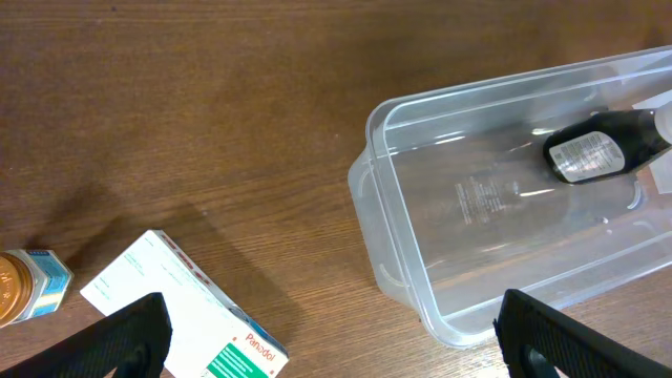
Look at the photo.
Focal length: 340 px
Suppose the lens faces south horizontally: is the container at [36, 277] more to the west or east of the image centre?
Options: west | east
east
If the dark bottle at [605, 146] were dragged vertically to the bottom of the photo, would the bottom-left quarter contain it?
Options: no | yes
no
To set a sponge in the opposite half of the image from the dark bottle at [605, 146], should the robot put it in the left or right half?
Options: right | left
left
